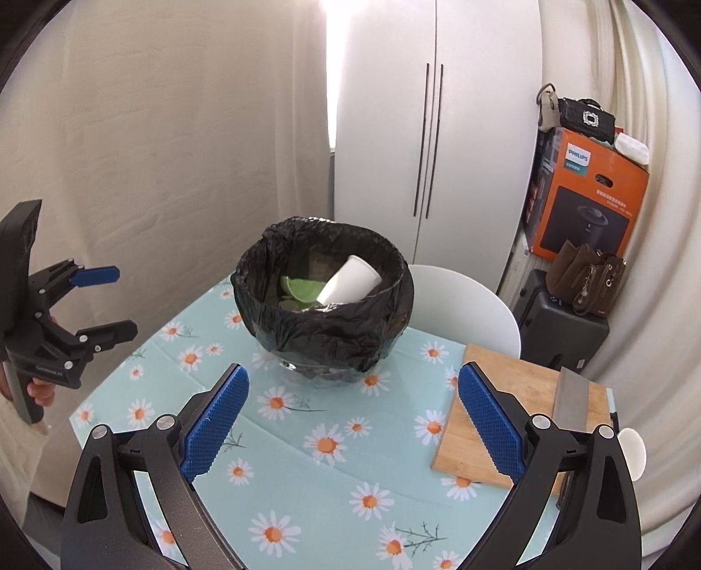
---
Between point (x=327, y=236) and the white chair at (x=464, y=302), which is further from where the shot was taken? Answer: the white chair at (x=464, y=302)
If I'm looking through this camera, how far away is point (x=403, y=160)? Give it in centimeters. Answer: around 119.2 centimeters
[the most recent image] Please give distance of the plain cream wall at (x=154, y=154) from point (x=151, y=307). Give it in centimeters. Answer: around 44.4 centimeters
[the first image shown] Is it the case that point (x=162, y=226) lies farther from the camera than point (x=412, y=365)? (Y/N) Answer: Y
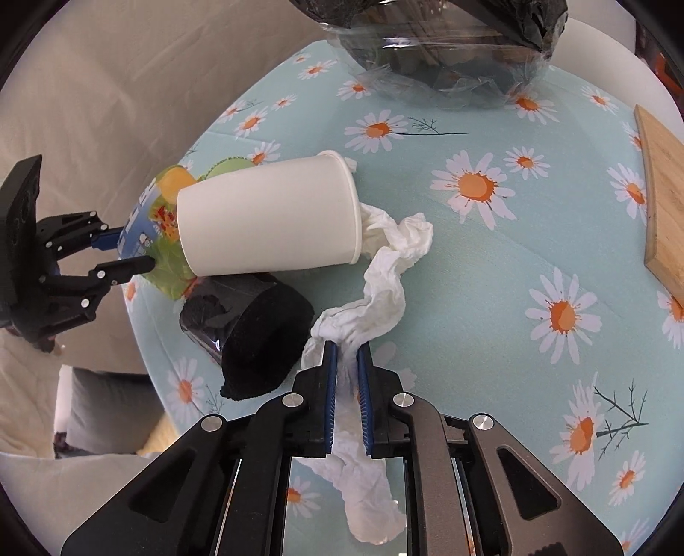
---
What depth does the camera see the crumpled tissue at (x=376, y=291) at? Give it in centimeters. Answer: around 12.0 centimeters
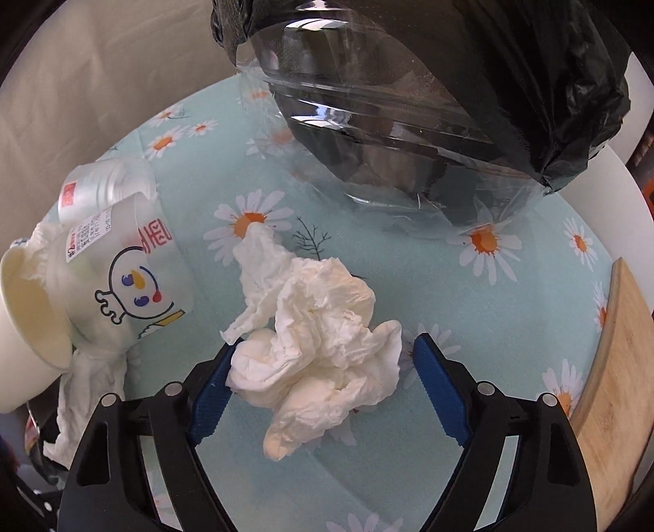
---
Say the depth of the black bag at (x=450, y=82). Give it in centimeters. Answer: around 4.1 centimeters
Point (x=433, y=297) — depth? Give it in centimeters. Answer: around 13.1 centimeters
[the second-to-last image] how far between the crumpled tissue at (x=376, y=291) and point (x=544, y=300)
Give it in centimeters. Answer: around 10.2 centimeters
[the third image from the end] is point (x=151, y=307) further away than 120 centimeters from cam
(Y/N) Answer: N
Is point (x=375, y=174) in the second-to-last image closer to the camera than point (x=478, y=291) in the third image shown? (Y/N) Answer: N
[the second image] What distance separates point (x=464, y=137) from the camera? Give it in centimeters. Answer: around 17.3 centimeters
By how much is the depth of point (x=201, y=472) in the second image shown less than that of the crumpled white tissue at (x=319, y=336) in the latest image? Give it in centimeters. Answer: 4.6 centimeters
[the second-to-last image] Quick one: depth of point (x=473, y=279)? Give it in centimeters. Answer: around 14.0 centimeters
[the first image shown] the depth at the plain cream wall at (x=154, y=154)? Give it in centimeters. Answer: around 51.2 centimeters
